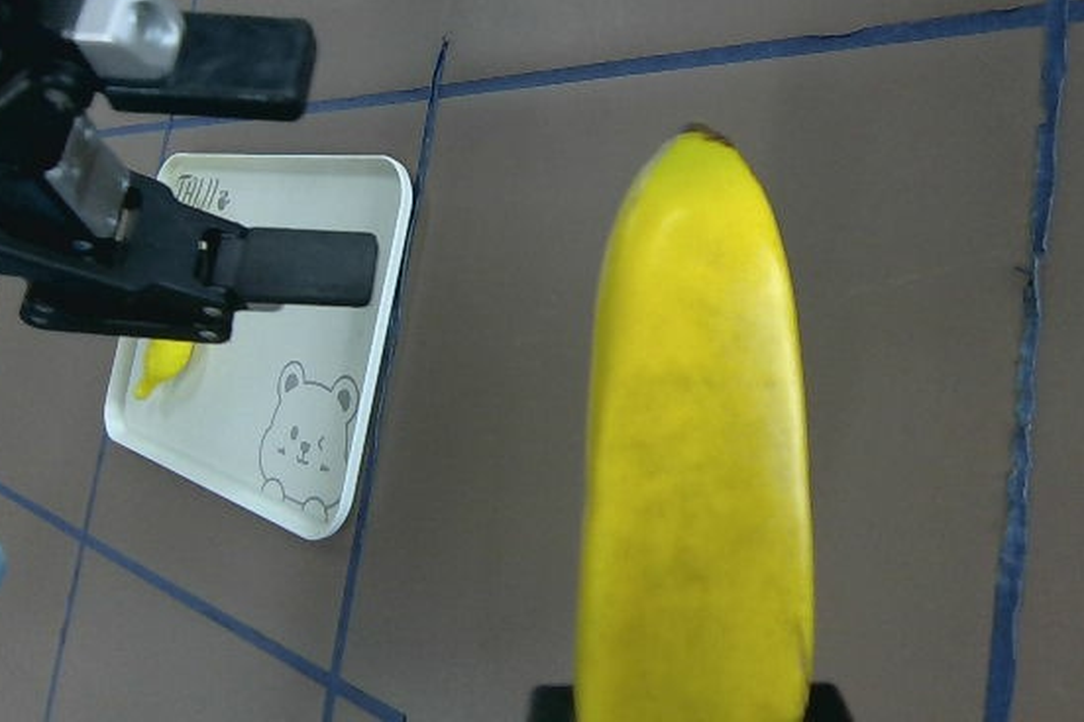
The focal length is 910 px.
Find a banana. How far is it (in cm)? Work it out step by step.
Location: (698, 534)
Edge pixels: (588, 423), (804, 423)
Apparent size = 804 - 588 = 216 px
Physical size ≈ 2.8 cm
Distance = focal length · physical size / apparent size = 910 · 2.8 / 216 = 11.8 cm
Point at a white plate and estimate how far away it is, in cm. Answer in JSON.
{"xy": [291, 383], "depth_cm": 67.7}
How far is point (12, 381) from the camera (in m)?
1.03
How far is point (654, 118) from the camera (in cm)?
50.6
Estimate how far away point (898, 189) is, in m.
0.41
